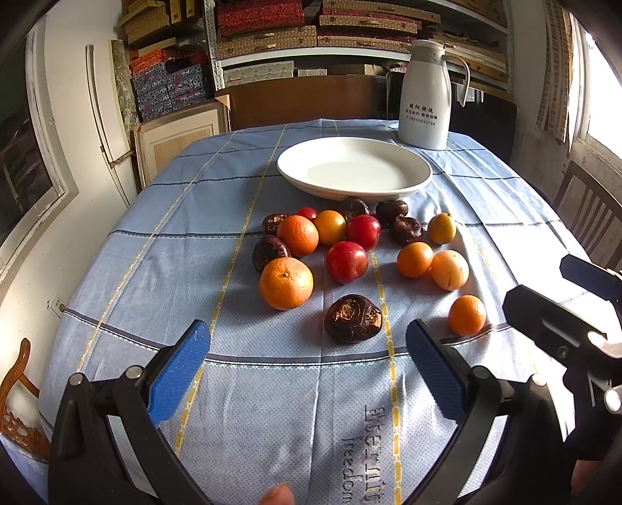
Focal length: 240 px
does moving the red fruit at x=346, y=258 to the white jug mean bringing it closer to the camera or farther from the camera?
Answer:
farther
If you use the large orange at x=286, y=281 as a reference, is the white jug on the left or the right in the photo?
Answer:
right
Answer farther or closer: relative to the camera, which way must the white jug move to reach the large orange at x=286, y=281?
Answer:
closer
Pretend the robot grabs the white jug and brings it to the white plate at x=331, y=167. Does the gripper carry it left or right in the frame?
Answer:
left
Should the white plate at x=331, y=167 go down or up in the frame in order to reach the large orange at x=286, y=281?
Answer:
down
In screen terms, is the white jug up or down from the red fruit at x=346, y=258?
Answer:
up
